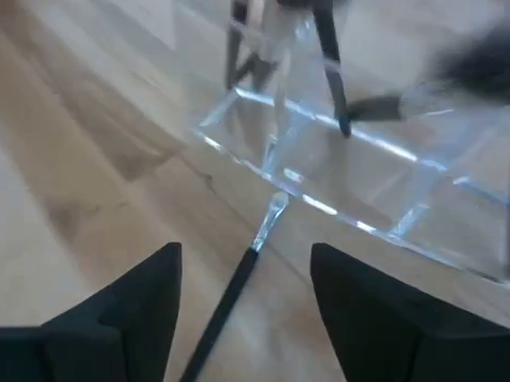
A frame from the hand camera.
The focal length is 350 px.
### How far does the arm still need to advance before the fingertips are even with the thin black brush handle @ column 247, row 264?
The thin black brush handle @ column 247, row 264: 4.0 centimeters.

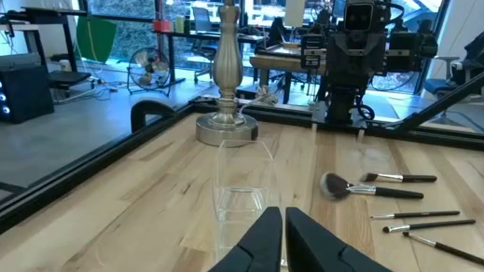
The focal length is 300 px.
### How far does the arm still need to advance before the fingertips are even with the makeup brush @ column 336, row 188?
The makeup brush @ column 336, row 188: 32.1 centimeters.

